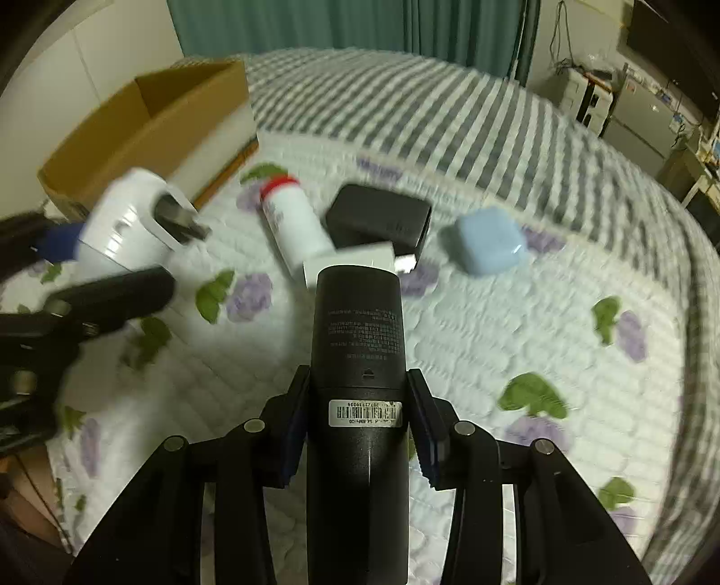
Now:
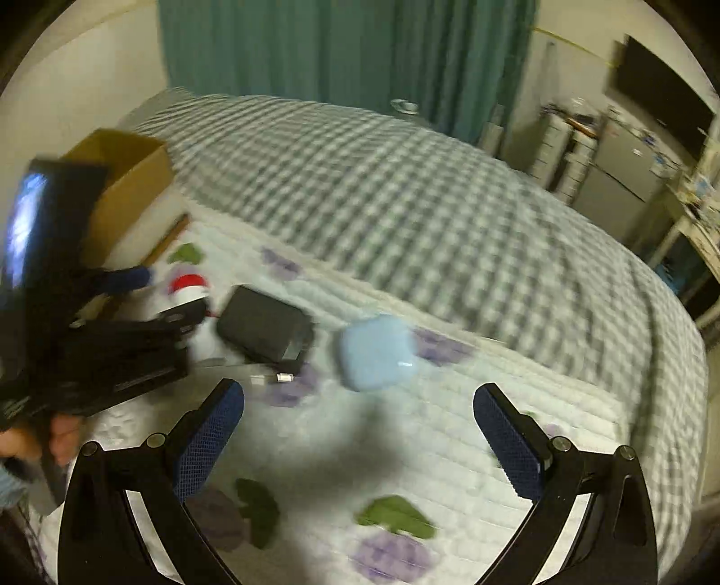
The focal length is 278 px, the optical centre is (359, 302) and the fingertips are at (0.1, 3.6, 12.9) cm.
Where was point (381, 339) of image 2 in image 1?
[497, 225]
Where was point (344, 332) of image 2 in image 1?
[461, 223]
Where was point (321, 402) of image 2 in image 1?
[444, 290]
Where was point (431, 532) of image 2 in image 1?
[564, 411]
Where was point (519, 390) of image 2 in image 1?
[605, 278]
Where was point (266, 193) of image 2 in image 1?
[344, 115]
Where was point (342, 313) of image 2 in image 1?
[449, 211]
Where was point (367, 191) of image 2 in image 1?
[446, 114]
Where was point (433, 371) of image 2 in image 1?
[537, 257]
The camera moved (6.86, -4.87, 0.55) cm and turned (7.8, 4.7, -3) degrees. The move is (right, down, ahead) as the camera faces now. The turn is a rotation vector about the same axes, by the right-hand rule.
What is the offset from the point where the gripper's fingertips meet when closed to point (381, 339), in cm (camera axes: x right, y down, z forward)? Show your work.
Match in image 1: (497, 225)
Lens distortion: too large to triangulate
Depth ~ 18.1 cm
Right of the camera = (x - centre x) * depth / focal length = (381 - 359) * 18.1 / 278 = 1.4 cm
Down from the camera = (y - centre y) * depth / focal length = (339 - 302) * 18.1 / 278 = 2.4 cm
From the fingertips = (right, down, depth) - fingertips = (1.4, 2.4, 18.1) - (0.1, 3.6, 12.9) = (1.3, -1.2, 5.2) cm
Between the fingers? no
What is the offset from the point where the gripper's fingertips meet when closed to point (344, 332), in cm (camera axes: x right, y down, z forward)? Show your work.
Match in image 1: (461, 223)
Lens distortion: too large to triangulate
Depth ~ 19.0 cm
Right of the camera = (x - centre x) * depth / focal length = (344 - 359) * 19.0 / 278 = -1.0 cm
Down from the camera = (y - centre y) * depth / focal length = (332 - 302) * 19.0 / 278 = 2.1 cm
From the fingertips = (right, down, depth) - fingertips = (-1.0, 2.1, 19.0) - (0.1, 3.6, 12.9) = (-1.1, -1.5, 6.1) cm
Between the fingers? no
